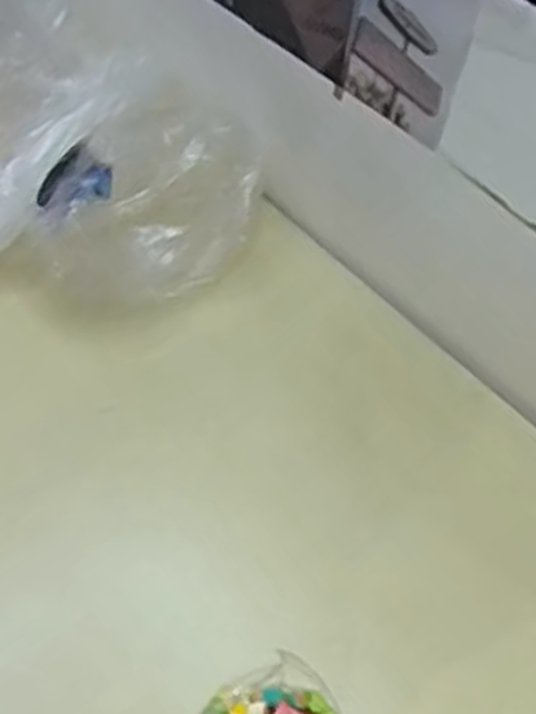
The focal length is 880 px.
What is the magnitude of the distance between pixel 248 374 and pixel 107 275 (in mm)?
168

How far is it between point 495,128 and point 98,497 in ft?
1.50

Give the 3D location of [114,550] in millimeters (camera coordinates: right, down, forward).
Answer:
(-132, 166, 749)

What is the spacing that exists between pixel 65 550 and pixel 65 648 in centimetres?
8.6

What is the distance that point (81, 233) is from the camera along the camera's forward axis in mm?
816

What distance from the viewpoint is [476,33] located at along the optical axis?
684 millimetres

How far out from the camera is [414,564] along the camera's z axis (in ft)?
2.50

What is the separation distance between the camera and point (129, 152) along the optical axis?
880 mm

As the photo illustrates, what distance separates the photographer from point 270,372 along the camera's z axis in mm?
867

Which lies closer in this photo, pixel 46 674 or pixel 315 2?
pixel 46 674

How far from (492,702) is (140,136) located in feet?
1.98

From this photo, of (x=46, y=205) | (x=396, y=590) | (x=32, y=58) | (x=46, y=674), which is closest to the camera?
(x=46, y=674)

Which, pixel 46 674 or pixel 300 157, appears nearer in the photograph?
pixel 46 674

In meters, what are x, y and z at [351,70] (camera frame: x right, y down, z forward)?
(0.073, -0.257, 0.802)

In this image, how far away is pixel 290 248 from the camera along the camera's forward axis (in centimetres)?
91.5

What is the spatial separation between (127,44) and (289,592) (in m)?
0.61

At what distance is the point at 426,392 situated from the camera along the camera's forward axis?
86.4 cm

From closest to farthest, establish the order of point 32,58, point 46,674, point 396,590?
point 46,674 < point 396,590 < point 32,58

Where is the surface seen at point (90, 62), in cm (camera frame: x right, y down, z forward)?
(-19.8, -32.7, 96.1)

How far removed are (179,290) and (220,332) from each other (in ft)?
0.20

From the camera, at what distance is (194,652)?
2.295 ft

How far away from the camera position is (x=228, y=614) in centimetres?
72.4
